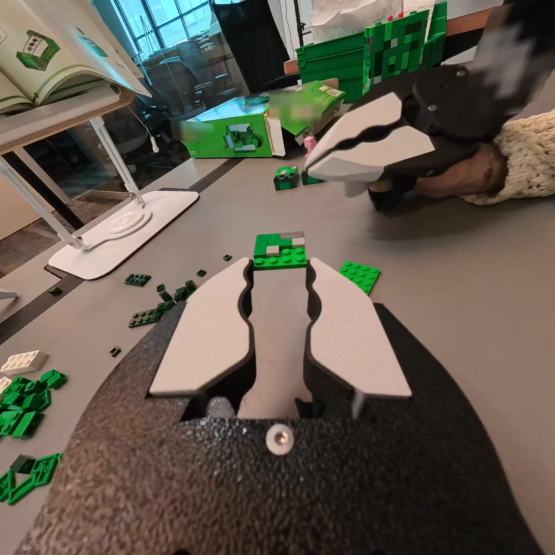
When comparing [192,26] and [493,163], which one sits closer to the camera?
[493,163]

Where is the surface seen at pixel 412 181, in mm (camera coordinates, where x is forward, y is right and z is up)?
(206, 119, 85)

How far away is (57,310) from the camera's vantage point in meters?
0.282

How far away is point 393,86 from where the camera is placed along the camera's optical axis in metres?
0.189

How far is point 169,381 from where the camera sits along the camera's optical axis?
65 mm

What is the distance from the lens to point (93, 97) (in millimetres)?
307

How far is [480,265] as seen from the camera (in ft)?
0.623

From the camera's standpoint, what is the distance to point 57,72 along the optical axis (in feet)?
0.806

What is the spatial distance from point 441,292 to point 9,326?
46.5 cm

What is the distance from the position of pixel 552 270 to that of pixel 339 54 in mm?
645

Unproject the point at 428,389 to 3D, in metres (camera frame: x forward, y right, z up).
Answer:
(0.064, 0.041, -0.030)

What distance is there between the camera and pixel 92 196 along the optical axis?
296.3 cm

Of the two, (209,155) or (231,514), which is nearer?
(231,514)

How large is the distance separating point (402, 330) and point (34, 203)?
0.432 meters

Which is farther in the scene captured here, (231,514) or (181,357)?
(181,357)

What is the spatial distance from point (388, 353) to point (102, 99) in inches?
17.89

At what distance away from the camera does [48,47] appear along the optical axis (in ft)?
0.790
